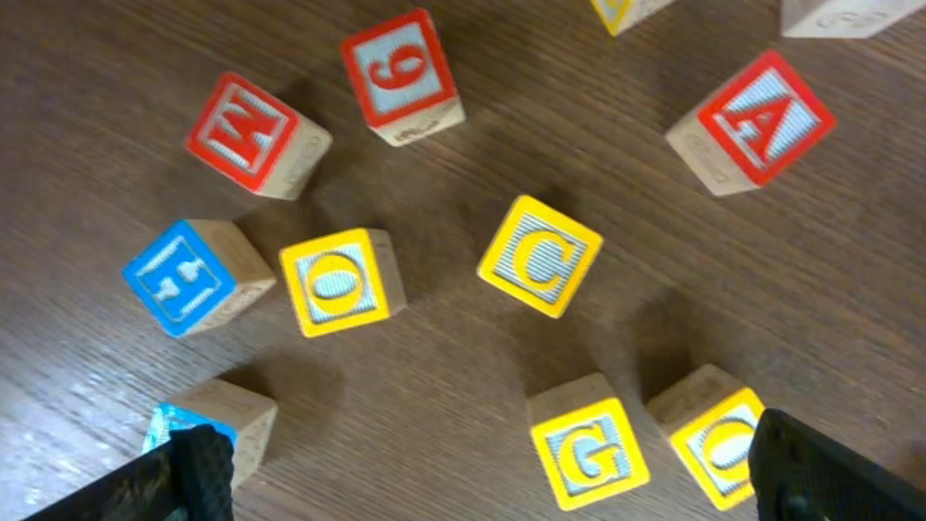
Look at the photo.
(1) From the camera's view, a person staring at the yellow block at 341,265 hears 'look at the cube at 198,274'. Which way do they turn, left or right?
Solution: Left.
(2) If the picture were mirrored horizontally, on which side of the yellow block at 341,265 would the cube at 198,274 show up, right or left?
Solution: Right.
